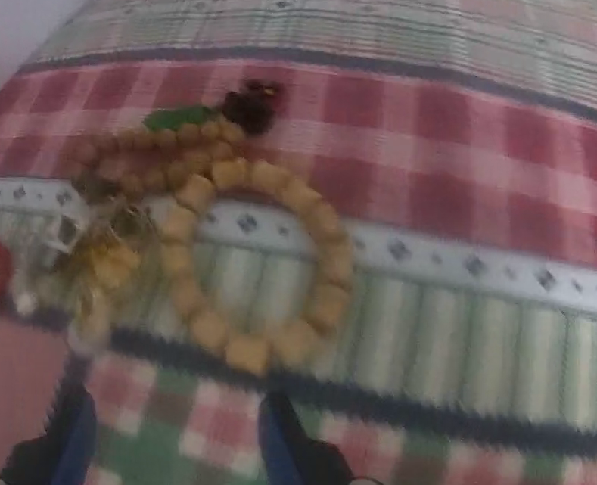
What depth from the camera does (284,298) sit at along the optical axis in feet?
0.610

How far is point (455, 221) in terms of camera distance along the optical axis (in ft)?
0.634

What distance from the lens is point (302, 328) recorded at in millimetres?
170

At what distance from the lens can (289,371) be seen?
0.568 ft

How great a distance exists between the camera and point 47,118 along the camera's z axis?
0.246 meters

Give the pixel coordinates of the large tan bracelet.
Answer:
(262, 258)

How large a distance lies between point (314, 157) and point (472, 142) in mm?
78

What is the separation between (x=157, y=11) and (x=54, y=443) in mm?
281

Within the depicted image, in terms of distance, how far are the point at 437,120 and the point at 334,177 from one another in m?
0.062

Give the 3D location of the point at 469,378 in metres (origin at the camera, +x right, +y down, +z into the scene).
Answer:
(0.068, 0.049, 0.165)

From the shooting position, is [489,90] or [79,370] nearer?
[79,370]

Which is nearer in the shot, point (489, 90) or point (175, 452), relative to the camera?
point (175, 452)

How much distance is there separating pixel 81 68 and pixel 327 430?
0.838 feet

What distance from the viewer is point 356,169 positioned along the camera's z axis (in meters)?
0.208

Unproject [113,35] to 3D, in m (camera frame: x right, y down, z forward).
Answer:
(-0.114, -0.141, 0.270)

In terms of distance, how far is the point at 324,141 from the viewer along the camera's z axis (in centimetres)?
21.6

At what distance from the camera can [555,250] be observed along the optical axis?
183mm

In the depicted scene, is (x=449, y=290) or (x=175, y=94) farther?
(x=175, y=94)
